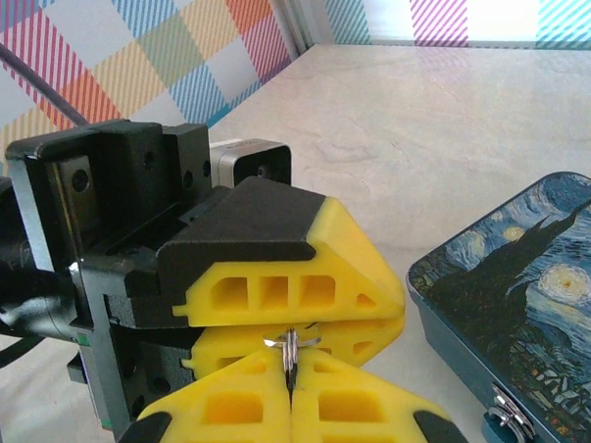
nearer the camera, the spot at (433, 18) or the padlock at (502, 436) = padlock at (502, 436)
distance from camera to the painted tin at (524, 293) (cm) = 20.4
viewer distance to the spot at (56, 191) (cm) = 9.5
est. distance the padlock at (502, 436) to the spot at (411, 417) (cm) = 18.9
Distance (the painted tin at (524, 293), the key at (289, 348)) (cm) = 17.0
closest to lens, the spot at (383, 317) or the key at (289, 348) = key at (289, 348)
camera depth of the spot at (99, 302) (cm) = 9.9
